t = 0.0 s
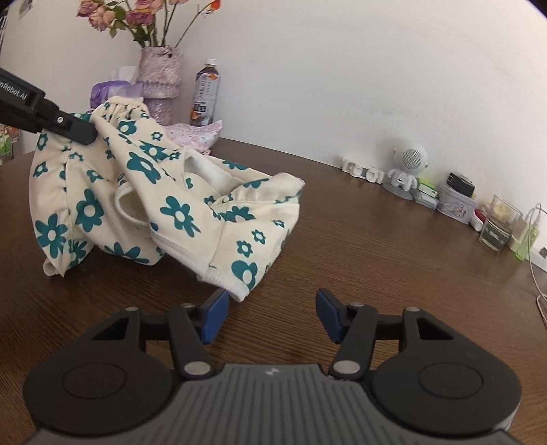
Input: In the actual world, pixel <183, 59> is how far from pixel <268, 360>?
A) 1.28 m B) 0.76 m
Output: B
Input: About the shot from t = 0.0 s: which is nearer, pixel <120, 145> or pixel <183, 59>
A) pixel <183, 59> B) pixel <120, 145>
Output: B
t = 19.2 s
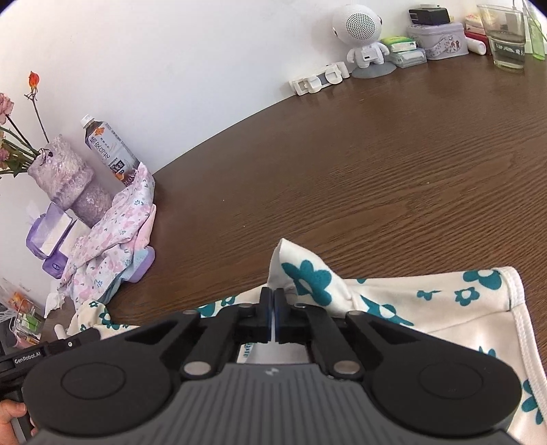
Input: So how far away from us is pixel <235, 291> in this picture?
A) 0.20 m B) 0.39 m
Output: A
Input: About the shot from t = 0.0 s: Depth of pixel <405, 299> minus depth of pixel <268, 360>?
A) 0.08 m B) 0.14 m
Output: A
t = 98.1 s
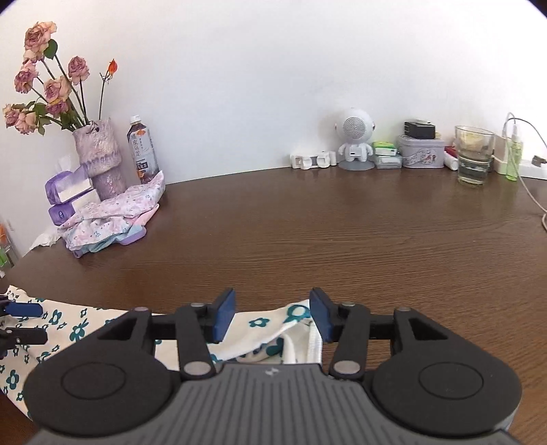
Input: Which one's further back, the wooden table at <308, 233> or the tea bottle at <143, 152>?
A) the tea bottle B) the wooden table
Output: A
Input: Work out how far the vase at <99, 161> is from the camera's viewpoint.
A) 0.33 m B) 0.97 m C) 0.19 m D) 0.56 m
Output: D
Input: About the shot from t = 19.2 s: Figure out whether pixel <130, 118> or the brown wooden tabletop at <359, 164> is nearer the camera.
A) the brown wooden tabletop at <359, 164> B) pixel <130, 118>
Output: A
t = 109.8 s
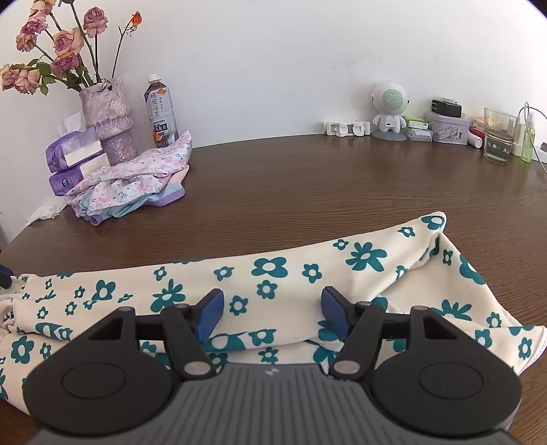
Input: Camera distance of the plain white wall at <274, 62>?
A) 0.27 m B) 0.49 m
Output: B
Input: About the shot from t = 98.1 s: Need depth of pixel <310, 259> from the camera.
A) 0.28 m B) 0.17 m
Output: A
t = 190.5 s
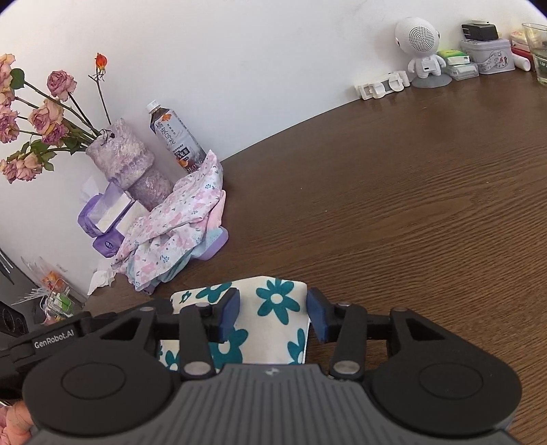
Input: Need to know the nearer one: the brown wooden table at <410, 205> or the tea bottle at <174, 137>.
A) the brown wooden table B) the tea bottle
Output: A
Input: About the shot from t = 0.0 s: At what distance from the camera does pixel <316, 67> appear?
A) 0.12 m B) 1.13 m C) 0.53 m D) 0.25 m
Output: C
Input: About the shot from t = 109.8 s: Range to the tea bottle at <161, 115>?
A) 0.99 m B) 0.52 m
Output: B
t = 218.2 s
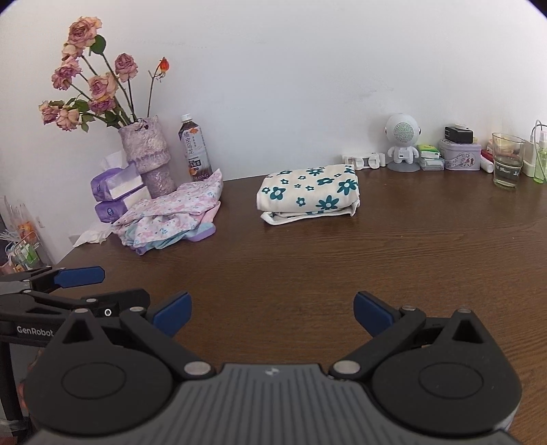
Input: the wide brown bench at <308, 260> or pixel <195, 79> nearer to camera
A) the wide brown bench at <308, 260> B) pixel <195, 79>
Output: A
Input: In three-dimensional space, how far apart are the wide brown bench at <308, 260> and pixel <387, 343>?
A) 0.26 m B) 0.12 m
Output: A
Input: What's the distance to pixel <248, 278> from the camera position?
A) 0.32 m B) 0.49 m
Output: A
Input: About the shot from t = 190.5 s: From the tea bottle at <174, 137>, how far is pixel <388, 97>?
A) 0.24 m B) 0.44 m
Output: B
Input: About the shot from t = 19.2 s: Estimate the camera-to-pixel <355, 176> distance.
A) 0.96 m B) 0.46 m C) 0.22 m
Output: C
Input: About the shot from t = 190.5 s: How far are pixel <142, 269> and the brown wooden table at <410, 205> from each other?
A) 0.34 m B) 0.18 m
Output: A
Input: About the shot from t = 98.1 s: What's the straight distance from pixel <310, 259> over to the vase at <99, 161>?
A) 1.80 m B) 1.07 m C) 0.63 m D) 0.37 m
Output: C
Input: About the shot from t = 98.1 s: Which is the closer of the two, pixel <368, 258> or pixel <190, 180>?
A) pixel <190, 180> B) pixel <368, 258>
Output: B
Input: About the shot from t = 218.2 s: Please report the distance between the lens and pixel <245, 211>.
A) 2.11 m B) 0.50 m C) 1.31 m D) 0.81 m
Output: B
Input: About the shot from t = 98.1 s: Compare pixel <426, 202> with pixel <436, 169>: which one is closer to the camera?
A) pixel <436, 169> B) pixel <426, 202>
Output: B
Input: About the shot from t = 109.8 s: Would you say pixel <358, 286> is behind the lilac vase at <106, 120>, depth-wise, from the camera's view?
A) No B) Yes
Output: A
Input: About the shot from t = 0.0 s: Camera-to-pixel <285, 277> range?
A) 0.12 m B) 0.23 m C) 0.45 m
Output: B
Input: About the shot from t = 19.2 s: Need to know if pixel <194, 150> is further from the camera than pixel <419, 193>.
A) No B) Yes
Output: B
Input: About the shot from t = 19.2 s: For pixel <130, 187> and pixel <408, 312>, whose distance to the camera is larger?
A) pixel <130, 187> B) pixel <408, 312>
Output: A
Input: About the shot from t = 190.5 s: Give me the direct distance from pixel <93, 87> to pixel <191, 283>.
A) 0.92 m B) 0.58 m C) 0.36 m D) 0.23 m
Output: B
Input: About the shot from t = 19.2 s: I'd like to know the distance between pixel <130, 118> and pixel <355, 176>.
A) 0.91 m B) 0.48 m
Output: B
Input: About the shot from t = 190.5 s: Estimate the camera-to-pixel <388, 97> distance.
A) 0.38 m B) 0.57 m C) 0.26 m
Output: A
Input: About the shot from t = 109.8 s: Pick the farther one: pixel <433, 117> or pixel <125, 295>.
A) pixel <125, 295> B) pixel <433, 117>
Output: B
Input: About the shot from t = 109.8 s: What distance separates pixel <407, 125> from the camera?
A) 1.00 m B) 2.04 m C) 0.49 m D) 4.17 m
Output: C
